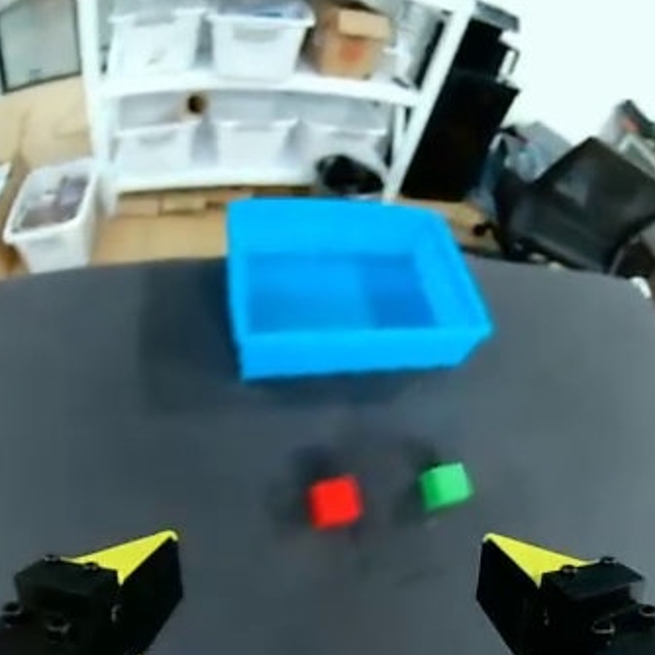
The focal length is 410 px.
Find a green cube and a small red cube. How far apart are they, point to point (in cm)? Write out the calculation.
Green cube: at (444, 485), depth ≈ 32.6 cm
Small red cube: at (336, 504), depth ≈ 30.0 cm
Offset in the image plane ≈ 9.0 cm
Depth offset = 32.6 − 30.0 = 2.6 cm
Straight-line distance = √(offset in the image plane² + depth offset²) = √(9.0² + 2.6²) = 9.4 cm
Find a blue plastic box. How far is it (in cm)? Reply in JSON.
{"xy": [344, 285], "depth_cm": 43.5}
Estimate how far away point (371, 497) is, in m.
0.34
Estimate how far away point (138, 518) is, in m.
0.28
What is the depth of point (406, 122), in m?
1.33
